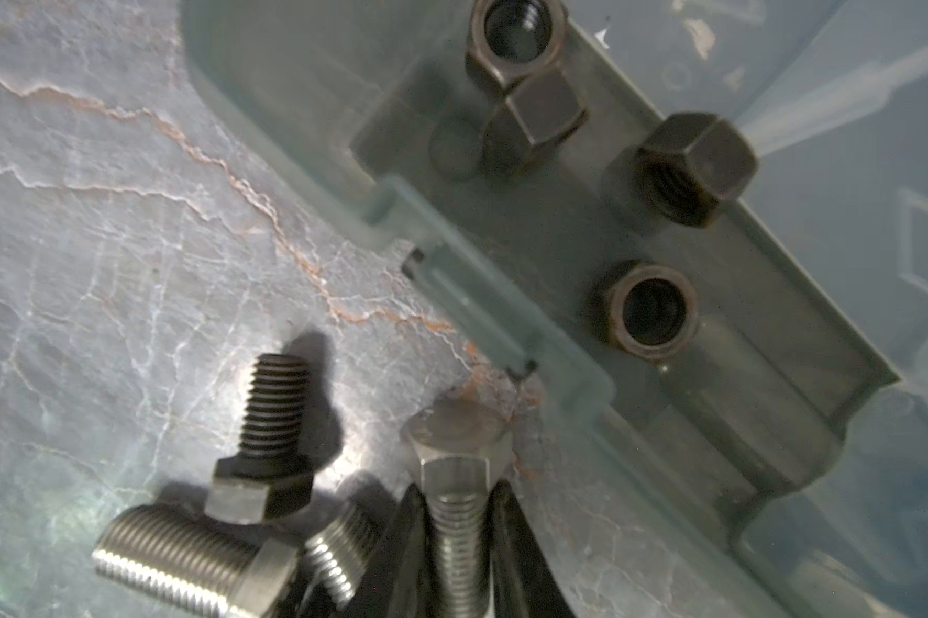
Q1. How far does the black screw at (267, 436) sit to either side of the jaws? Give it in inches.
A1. left: 1.7 in

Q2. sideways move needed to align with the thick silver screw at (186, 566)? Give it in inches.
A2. left: 2.6 in

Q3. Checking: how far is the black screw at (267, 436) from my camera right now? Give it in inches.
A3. 3.2 in

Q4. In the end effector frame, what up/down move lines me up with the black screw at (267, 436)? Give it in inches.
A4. up: 1.0 in

